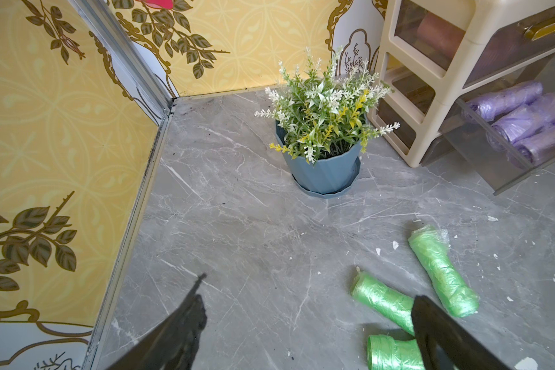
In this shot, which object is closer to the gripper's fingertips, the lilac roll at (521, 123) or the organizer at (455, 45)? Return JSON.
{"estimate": "organizer"}
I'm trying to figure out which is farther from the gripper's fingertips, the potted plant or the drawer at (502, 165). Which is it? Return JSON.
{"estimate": "drawer"}
